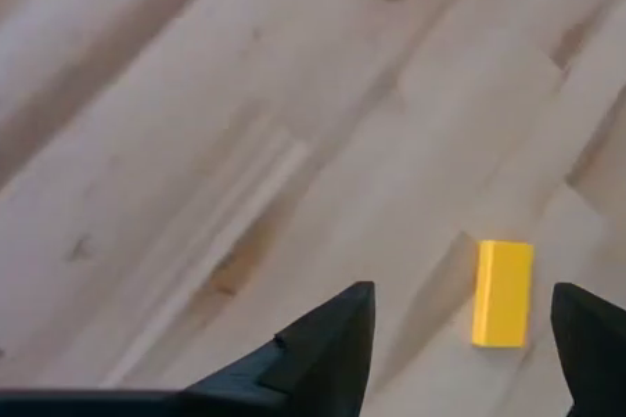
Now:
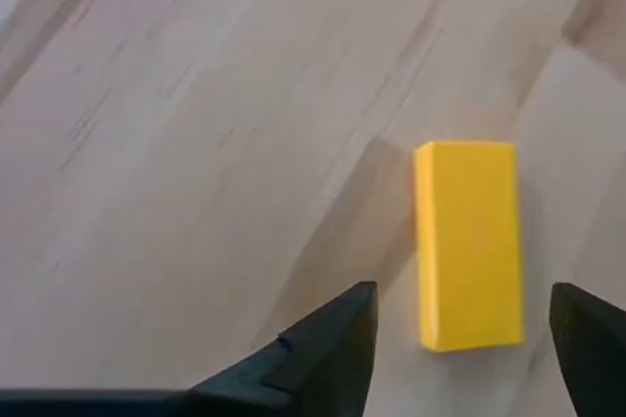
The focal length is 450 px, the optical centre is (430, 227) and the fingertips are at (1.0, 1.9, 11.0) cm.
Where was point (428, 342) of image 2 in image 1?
[478, 341]
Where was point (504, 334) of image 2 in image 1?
[518, 341]
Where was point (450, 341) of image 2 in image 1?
[493, 342]
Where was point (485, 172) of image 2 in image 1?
[515, 258]
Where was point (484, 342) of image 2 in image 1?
[505, 344]
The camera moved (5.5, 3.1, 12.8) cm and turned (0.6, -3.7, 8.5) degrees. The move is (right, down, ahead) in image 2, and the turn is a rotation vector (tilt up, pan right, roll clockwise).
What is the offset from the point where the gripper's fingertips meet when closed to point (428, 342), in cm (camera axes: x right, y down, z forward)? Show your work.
In image 1: (478, 341)
Lens distortion: small
With the camera's turn undone = (478, 341) rotated by (-0.6, 3.7, -8.5) degrees = (525, 337)
Shift in x = 525 - 428 = 97 px
Pixels from centre = 525 - 430 = 95 px
Depth = (focal length × move right - pixels from centre × move ahead) / shift = (450 × 5.5 - 95 × 12.8) / 97 = (2475 - 1216) / 97 = 1259 / 97 = 13.0 cm
Right of the camera = (x - centre x) × depth / focal length = (428 - 430) × 13.0 / 450 = -0.1 cm
Down from the camera = (y - centre y) × depth / focal length = (342 - 227) × 13.0 / 450 = 3.3 cm
From the fingertips = (right, down, depth) - fingertips = (-0.1, 3.3, 13.0) - (1.0, 1.9, 11.0) = (-1.1, 1.4, 2.0) cm
If I closed now, would that point be between the fingertips? no
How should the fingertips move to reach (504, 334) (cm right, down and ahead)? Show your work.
In image 1: (518, 341)
Lens distortion: small
With the camera's turn undone = (518, 341) rotated by (-0.6, 3.7, -8.5) degrees = (565, 331)
Shift in x = 565 - 504 = 61 px
Pixels from centre = 565 - 430 = 135 px
Depth = (focal length × move right - pixels from centre × move ahead) / shift = (450 × 5.5 - 135 × 12.8) / 61 = (2475 - 1728) / 61 = 747 / 61 = 12.2 cm
Right of the camera = (x - centre x) × depth / focal length = (504 - 430) × 12.2 / 450 = 2.0 cm
Down from the camera = (y - centre y) × depth / focal length = (334 - 227) × 12.2 / 450 = 2.9 cm
From the fingertips = (right, down, depth) - fingertips = (2.0, 2.9, 12.2) - (1.0, 1.9, 11.0) = (1.0, 1.0, 1.2) cm
If I closed now, would that point be between the fingertips? maybe
